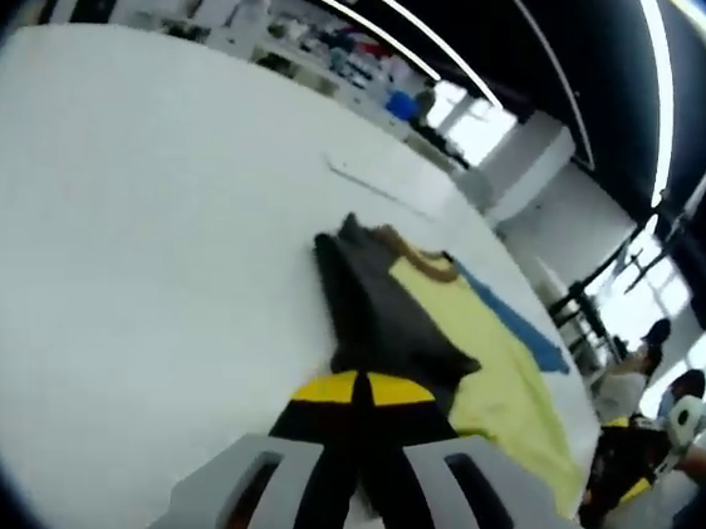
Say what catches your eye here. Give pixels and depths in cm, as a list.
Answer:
- dark grey sleeve [380,312]: 15.4 cm

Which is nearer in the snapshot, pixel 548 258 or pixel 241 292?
pixel 241 292

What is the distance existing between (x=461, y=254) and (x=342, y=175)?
0.243 metres

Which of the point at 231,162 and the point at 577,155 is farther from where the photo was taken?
the point at 577,155

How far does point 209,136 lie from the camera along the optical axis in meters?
0.228

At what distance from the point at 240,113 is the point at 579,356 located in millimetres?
2397

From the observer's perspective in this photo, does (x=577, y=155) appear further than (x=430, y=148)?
Yes

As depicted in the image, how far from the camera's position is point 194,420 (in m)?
0.084

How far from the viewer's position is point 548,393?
284 millimetres

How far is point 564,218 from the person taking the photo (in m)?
3.416

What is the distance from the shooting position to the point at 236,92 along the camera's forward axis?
0.366m

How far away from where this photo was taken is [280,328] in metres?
0.144

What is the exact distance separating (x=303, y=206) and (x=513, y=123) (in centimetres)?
539.2

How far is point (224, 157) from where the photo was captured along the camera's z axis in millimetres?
219

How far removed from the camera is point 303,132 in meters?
0.387

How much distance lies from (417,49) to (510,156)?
333.5 centimetres

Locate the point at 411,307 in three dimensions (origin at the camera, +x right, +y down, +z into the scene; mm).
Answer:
(40, 30, 181)

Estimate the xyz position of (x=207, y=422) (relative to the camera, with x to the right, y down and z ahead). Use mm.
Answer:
(-62, 67, 87)
